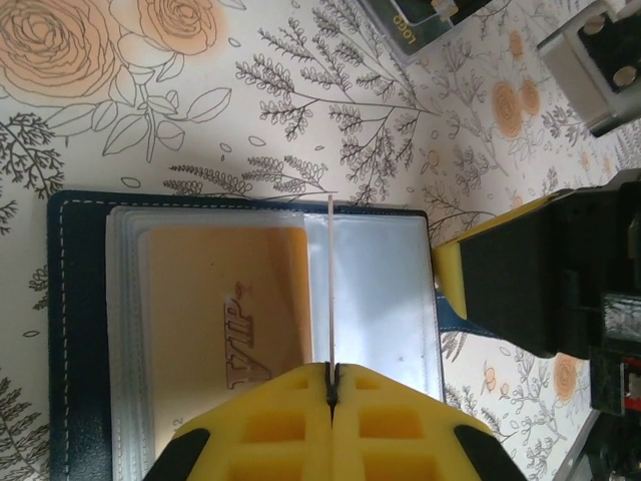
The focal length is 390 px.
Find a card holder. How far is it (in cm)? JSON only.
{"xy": [76, 212], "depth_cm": 10.9}
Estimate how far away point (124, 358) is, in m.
0.109
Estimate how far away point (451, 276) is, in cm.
17.4
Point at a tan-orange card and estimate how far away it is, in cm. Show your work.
Pixel: (230, 328)
Edges: (150, 340), (310, 335)
Size in pixels = sqrt((310 - 150)^2 + (340 - 335)^2) = 160 px
Actual size ≈ 4.7 cm
Distance from the camera = focal length * actual size / size in pixels = 390 * 4.7 / 160 = 11.5 cm
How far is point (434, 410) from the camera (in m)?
0.068
